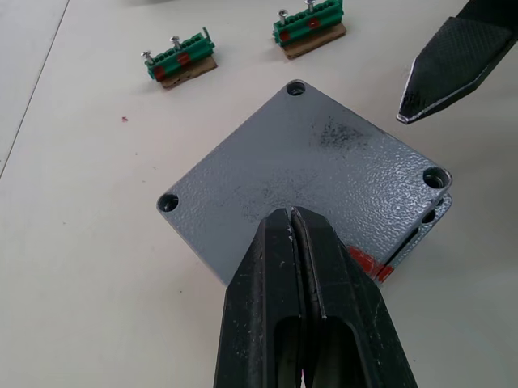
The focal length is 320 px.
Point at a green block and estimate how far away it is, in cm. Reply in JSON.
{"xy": [198, 48], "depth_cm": 20.4}
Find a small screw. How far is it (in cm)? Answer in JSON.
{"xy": [283, 12], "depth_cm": 19.0}
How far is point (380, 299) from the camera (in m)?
0.064
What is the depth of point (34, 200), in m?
0.192
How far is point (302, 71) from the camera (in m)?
0.198
